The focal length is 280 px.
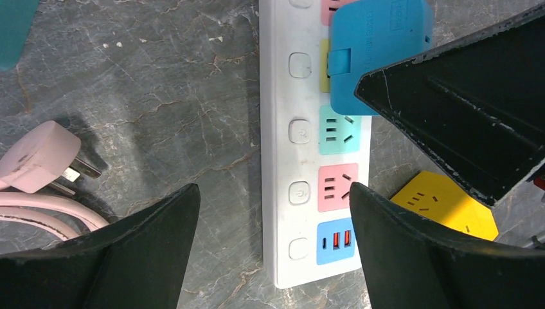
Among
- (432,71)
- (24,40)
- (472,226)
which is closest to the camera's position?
(432,71)

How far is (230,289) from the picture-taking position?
0.22 metres

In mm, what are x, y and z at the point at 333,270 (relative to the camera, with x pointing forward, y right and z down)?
(214, 44, 89)

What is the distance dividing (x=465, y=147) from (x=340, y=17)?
4.05 inches

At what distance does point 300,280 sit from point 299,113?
0.400 feet

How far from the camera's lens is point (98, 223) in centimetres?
16.4

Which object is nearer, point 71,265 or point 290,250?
point 71,265

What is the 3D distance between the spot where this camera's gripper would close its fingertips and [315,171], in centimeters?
5.2

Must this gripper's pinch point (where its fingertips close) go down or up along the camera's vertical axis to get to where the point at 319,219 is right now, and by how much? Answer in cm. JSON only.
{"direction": "down", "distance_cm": 2.7}

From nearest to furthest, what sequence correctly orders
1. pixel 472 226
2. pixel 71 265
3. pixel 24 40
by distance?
pixel 71 265
pixel 24 40
pixel 472 226

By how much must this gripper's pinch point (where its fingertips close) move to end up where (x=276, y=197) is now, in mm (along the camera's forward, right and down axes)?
(37, 2, 10)

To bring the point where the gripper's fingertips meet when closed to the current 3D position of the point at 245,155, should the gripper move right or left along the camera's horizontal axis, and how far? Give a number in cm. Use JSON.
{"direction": "left", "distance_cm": 2.1}

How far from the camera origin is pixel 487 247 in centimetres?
6.7

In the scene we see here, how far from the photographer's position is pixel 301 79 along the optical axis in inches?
6.97

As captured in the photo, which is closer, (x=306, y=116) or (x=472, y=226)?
(x=306, y=116)

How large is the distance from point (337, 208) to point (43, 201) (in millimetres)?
180

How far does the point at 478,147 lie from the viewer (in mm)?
102

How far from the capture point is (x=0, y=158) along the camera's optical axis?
15.3cm

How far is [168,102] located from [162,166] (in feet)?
0.14

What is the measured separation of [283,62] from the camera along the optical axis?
6.73 inches

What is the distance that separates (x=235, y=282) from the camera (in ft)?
0.72

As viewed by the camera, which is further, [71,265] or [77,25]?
[77,25]

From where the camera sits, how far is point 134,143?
0.578 ft

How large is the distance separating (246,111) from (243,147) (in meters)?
0.03

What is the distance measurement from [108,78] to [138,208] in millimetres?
84

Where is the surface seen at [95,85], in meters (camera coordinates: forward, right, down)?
(0.164, -0.108, -0.041)

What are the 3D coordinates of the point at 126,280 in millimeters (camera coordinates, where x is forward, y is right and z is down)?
(77, -42, 35)
